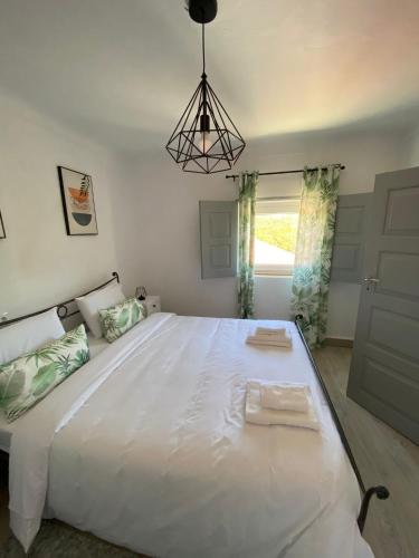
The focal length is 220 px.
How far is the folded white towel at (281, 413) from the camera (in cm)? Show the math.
Opposite edges: (244, 405), (316, 413)
Physical size ≈ 36.6 cm
Apparent size = √((316 − 244)² + (413 − 405)²) = 72 px
Distance from the camera = focal length × physical size ÷ apparent size = 220 × 36.6 ÷ 72 = 111.8 cm
